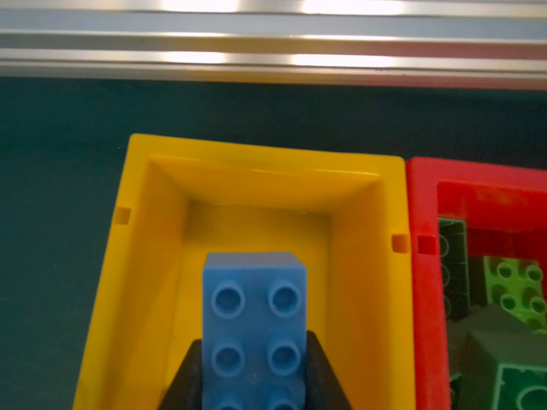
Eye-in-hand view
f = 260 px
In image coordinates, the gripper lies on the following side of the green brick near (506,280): left.
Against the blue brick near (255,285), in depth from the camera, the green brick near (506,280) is farther.
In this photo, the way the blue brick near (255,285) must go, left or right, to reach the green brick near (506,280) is right.
